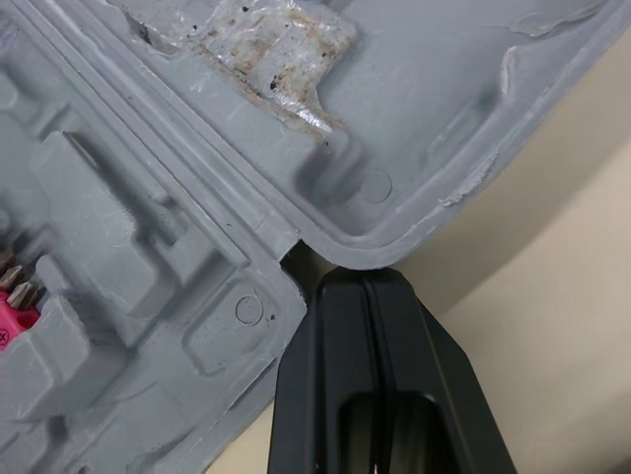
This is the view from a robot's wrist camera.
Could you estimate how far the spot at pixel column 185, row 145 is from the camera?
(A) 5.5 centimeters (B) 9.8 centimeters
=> B
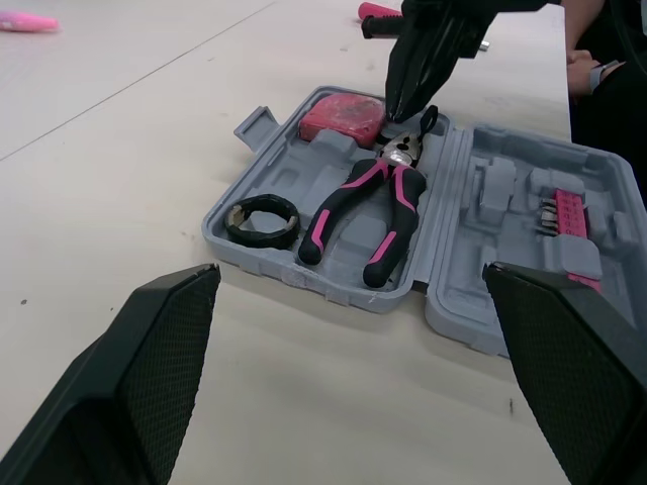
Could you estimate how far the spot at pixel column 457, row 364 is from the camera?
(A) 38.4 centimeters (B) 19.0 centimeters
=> B
